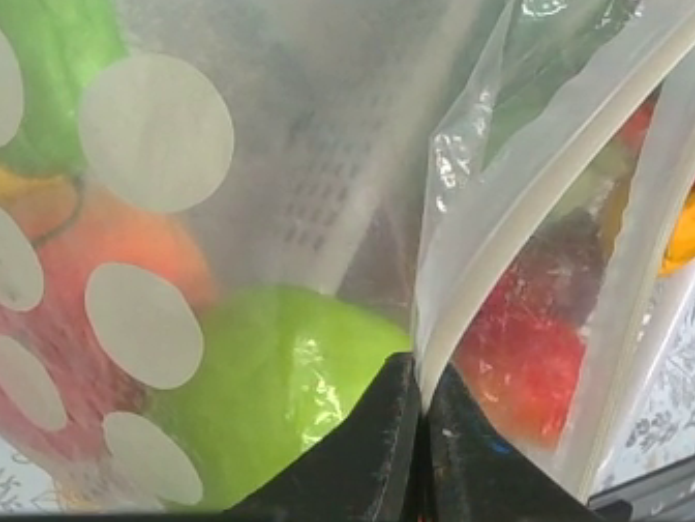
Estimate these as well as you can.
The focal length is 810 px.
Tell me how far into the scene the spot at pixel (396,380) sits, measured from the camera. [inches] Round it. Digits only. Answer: 5
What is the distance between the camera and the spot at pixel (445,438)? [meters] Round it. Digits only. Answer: 0.10
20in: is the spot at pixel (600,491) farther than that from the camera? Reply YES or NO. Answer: YES.
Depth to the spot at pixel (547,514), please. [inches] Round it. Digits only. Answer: 3
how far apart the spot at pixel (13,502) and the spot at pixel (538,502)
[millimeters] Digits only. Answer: 318
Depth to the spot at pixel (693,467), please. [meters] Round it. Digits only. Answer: 0.79
